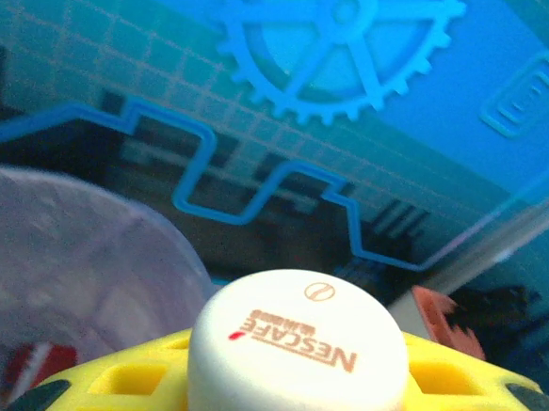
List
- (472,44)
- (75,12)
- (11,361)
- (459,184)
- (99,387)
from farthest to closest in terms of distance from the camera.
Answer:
(459,184) → (472,44) → (11,361) → (75,12) → (99,387)

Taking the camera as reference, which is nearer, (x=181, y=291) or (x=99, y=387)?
(x=99, y=387)

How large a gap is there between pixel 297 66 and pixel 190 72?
12.3cm

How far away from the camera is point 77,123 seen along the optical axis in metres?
0.426

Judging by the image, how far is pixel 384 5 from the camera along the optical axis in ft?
1.320

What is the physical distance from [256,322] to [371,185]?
1.875 feet

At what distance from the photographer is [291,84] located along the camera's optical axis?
44.7cm

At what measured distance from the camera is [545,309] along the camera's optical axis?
0.692 metres

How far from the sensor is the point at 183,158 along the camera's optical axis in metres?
0.493

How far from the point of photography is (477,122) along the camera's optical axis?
1.811ft

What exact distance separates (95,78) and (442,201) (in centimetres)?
59.3

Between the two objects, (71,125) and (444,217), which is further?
(444,217)

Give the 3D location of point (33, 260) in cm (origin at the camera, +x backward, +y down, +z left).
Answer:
(-33.2, 5.0, 21.9)

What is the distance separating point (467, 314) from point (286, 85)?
0.495 metres

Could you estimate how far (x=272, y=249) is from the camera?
2.222ft

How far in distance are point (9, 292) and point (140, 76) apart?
0.841ft

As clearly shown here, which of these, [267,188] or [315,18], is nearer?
[315,18]

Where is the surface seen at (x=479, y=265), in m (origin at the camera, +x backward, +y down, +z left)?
(-0.802, 0.134, -0.457)

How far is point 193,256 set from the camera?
310 mm

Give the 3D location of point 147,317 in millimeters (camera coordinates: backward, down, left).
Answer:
(-347, 106, 121)

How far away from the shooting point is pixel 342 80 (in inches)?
18.02

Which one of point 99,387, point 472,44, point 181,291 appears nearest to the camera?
point 99,387

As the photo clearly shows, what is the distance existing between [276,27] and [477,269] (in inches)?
27.43
